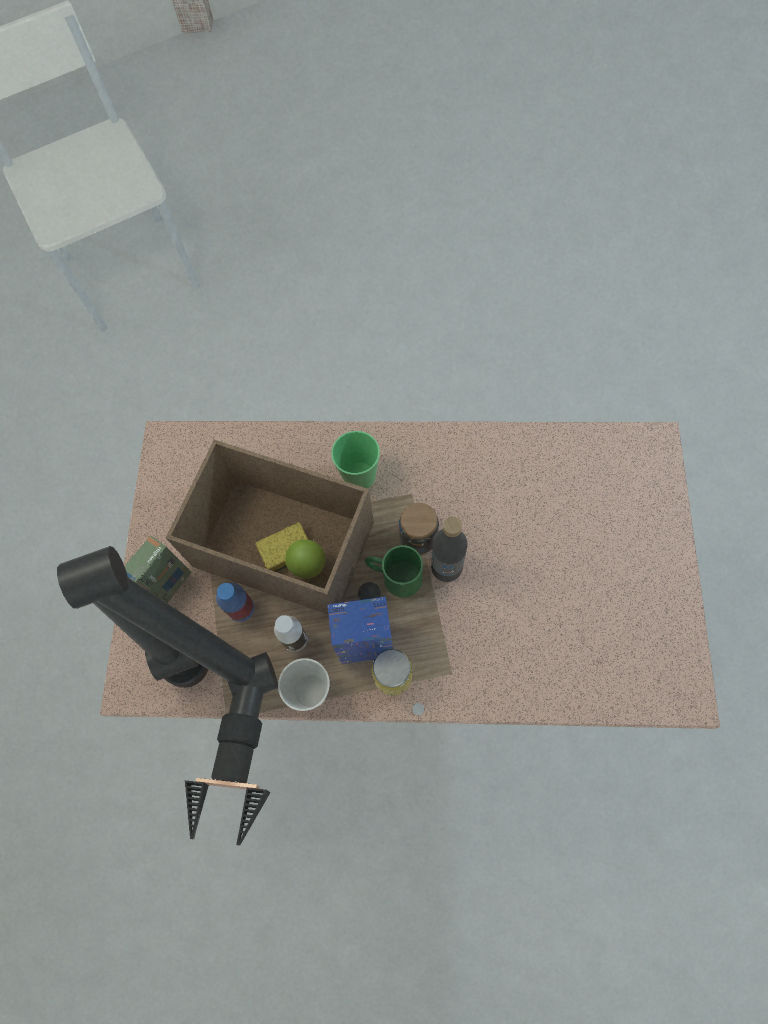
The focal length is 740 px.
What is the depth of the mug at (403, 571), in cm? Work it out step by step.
True span ≈ 8.7 cm
Endpoints: (387, 552), (418, 589)
Span in pixels = sqrt((418 - 387)^2 + (589 - 552)^2) = 48 px
Distance = focal length * true span / span in pixels = 740 * 8.7 / 48 = 134.1 cm
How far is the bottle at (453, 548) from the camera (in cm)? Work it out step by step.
True span ≈ 5.6 cm
Endpoints: (433, 547), (466, 550)
Span in pixels = sqrt((466 - 433)^2 + (550 - 547)^2) = 33 px
Distance = focal length * true span / span in pixels = 740 * 5.6 / 33 = 125.6 cm
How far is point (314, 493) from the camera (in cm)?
138.5
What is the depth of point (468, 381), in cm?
262.0
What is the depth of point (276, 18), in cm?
334.4
